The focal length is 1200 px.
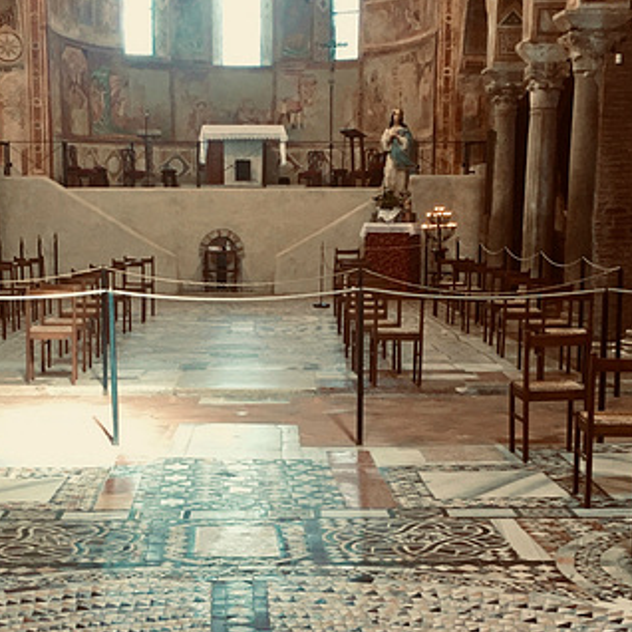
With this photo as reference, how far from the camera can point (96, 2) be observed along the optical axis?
1240 inches

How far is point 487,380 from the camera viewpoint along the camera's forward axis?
13.4 metres

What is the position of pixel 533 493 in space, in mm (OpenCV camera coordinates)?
(1485, 1220, 8295)

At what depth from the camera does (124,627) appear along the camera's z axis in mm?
5706

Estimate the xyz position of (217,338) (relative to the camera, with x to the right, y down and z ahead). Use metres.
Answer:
(-1.44, 0.34, 17.47)

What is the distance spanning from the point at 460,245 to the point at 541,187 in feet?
18.1

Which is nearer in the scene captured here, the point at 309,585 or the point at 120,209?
the point at 309,585

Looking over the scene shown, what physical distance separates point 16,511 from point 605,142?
12195 mm

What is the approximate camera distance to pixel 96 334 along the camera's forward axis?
14.8m

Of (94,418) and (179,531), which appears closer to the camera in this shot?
(179,531)

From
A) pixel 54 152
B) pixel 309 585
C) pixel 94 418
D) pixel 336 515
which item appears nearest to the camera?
pixel 309 585

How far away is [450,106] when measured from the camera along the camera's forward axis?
2843 cm

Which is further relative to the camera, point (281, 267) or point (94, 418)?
point (281, 267)

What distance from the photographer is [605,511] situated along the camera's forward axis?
7.85 meters

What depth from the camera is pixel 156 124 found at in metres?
33.5

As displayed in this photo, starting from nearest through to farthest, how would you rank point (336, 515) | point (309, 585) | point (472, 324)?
point (309, 585) → point (336, 515) → point (472, 324)

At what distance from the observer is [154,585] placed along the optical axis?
6.31 m

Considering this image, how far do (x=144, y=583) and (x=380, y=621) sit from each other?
1.33 metres

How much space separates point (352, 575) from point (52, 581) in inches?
63.9

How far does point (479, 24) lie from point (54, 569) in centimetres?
2332

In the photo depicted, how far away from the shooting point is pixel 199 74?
3379 cm

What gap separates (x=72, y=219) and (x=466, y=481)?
56.1 feet

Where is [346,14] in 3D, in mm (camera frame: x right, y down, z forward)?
(829, -8279, 33286)
